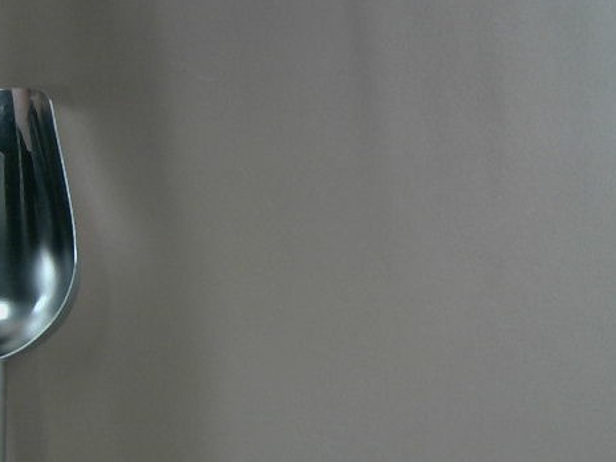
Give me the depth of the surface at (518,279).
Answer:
approximately 0.342 metres
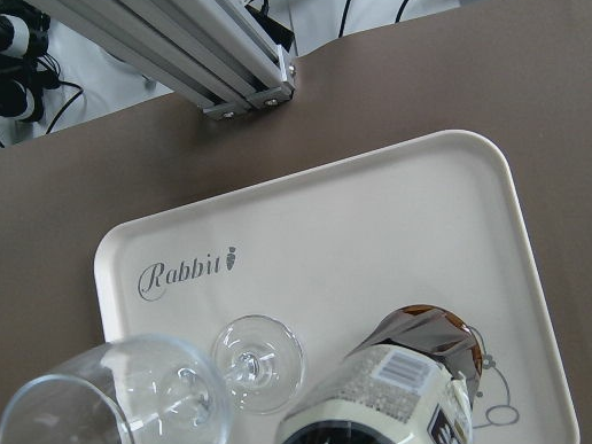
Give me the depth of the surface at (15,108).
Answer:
approximately 0.516 metres
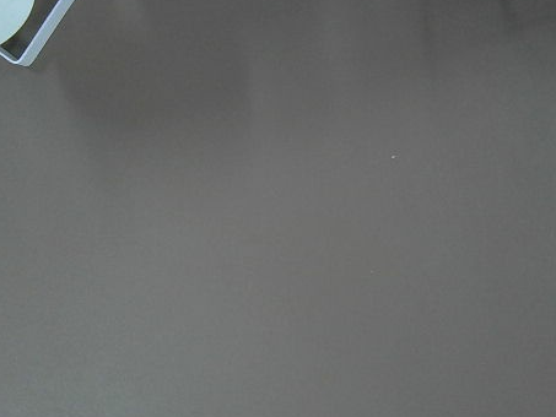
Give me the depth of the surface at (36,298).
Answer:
approximately 0.377 metres
